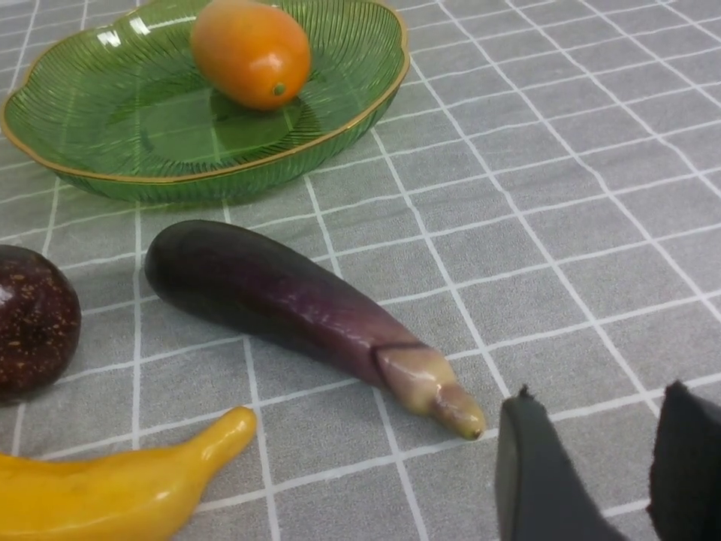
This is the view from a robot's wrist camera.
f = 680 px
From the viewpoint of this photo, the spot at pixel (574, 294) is 11.7 in away.
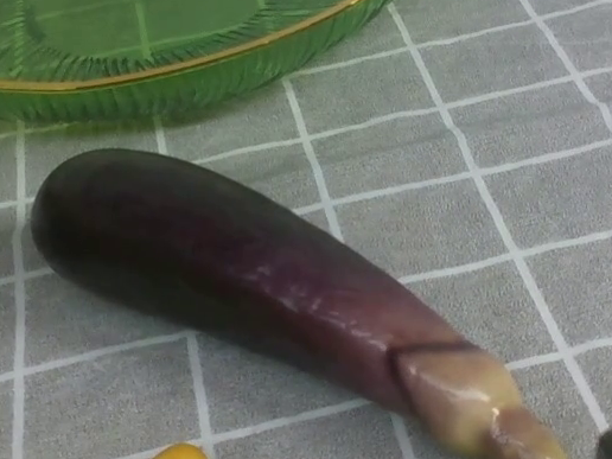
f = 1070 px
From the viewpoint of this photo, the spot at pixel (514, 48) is 15.1 in away.
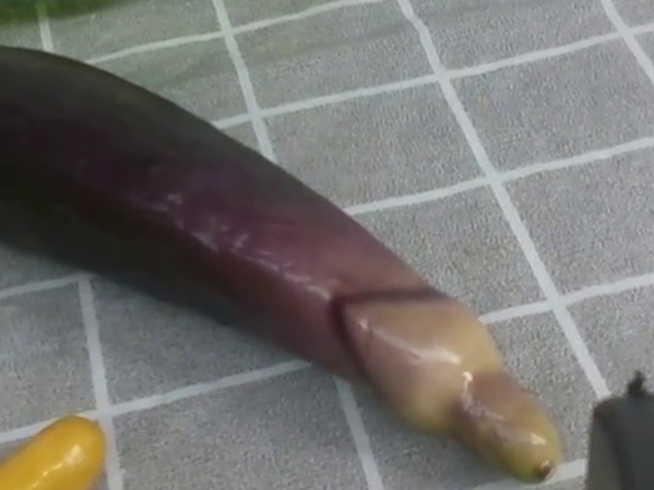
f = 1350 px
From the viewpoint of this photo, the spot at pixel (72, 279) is 11.7 in away.
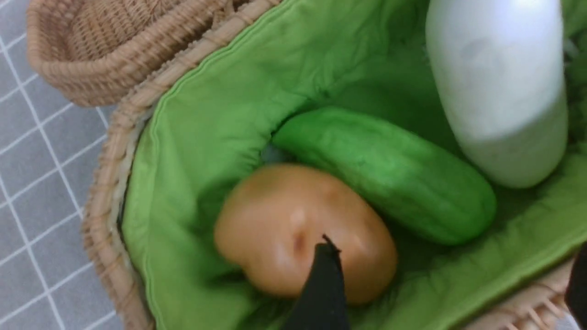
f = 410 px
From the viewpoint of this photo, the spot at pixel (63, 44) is 10.6 in away.
